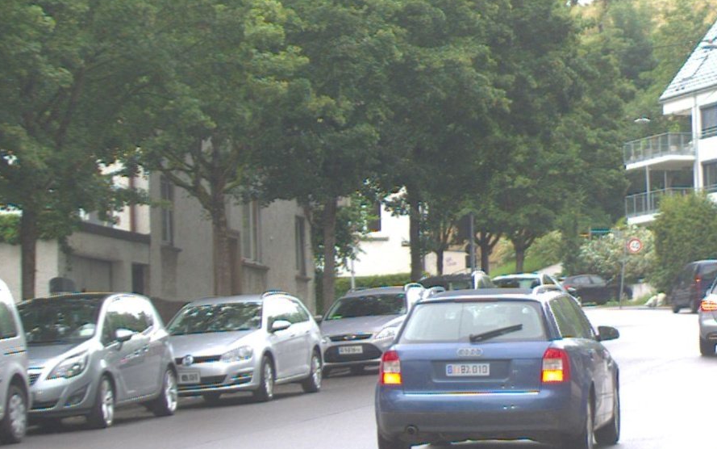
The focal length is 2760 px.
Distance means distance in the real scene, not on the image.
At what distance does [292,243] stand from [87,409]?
3098cm

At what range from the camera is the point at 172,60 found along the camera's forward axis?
38.7 metres

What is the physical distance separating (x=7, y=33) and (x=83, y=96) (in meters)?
4.37

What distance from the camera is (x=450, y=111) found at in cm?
5909

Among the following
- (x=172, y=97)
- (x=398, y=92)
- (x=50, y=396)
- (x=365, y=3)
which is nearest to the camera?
(x=50, y=396)

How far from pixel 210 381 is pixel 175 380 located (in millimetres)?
3068

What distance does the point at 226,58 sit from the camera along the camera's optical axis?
134 feet

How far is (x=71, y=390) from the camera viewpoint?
103 ft

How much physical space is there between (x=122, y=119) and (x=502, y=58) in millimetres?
18662

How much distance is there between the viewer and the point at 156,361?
32.8 m

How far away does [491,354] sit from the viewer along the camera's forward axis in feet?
69.3

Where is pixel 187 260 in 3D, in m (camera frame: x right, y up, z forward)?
(-3.40, -0.71, 54.91)

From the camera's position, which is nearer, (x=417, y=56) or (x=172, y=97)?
(x=172, y=97)

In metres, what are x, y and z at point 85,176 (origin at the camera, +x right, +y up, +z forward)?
(-3.96, 0.68, 39.97)

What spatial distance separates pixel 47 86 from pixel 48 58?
278 cm

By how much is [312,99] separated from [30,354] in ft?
56.2

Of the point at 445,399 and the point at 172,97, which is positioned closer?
the point at 445,399

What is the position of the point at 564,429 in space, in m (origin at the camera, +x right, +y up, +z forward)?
(1.58, -1.55, 21.11)

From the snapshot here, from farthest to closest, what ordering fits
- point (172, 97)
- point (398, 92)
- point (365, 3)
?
point (398, 92), point (365, 3), point (172, 97)

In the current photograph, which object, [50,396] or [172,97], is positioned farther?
[172,97]

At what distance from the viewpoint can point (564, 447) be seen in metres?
21.7

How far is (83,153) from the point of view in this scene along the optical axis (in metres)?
37.8

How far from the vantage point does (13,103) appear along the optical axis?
36479 mm
